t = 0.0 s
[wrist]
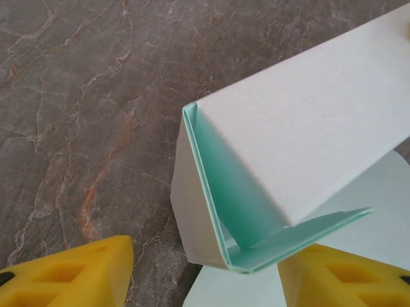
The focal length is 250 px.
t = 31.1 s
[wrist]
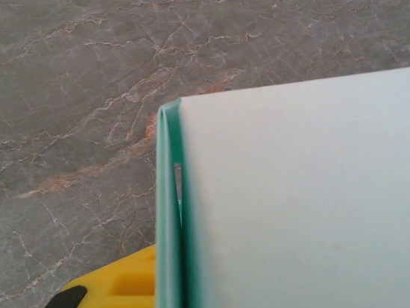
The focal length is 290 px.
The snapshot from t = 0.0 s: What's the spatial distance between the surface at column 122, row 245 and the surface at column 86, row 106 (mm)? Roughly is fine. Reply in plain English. The 3D distance between the surface at column 122, row 245 and the surface at column 86, row 106 comes to 125 millimeters.
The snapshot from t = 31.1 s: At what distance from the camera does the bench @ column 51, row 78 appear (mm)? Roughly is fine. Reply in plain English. From the look of it, the bench @ column 51, row 78 is 205 millimeters from the camera.
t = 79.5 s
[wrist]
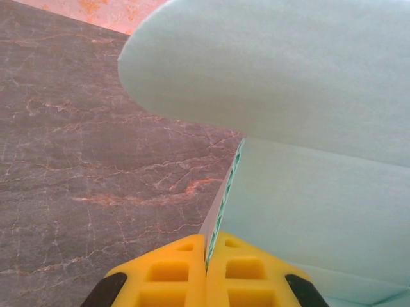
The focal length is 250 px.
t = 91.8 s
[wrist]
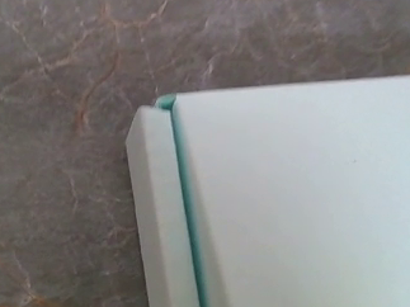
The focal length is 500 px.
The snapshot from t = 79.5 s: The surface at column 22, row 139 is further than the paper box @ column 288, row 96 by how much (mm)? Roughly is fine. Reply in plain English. Measured from the camera, the surface at column 22, row 139 sits behind the paper box @ column 288, row 96 by 168 millimeters.
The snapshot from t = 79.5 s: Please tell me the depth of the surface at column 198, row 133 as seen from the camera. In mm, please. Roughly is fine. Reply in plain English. The camera sees the surface at column 198, row 133 at a depth of 290 millimeters.
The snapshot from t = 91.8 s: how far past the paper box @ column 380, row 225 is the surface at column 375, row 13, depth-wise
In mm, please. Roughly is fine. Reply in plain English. With the paper box @ column 380, row 225 set to zero depth, the surface at column 375, row 13 sits at 74 millimeters.
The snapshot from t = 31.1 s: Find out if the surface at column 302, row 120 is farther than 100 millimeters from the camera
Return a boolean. false
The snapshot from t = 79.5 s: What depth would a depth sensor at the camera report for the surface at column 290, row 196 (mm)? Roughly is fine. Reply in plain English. Along the camera's viewing axis, the surface at column 290, row 196 is 98 millimeters out.
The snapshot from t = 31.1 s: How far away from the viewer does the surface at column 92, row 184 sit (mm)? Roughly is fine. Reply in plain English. The depth of the surface at column 92, row 184 is 196 millimeters.
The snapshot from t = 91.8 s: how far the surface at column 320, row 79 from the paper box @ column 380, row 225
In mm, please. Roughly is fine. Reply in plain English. The real-world distance between the surface at column 320, row 79 and the paper box @ column 380, row 225 is approximately 75 millimeters.
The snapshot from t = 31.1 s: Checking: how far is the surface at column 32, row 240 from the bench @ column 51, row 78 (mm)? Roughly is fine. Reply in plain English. The actual distance between the surface at column 32, row 240 and the bench @ column 51, row 78 is close to 112 millimeters.
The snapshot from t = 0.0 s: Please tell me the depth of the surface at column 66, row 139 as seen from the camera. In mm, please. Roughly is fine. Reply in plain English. From the lens, the surface at column 66, row 139 is about 166 millimeters away.
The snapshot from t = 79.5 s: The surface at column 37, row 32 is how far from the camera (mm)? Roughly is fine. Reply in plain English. The range from the camera to the surface at column 37, row 32 is 356 millimeters.
